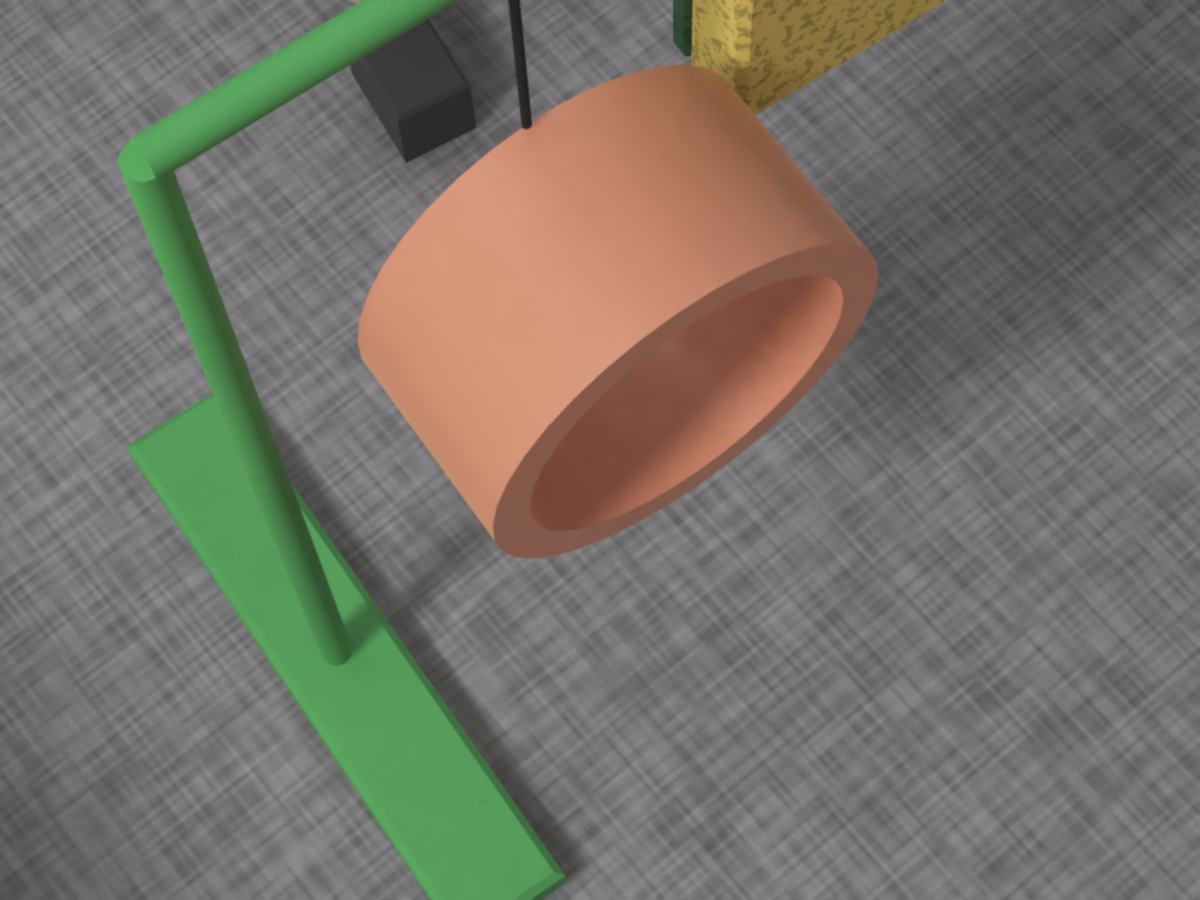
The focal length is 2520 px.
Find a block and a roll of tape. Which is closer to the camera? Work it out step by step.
Block: at (417, 91), depth ≈ 68.1 cm
Roll of tape: at (600, 292), depth ≈ 45.7 cm
Depths: 45.7 < 68.1
Closer: roll of tape
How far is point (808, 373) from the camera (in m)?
0.526
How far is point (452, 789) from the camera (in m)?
0.621
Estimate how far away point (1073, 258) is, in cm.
68.5
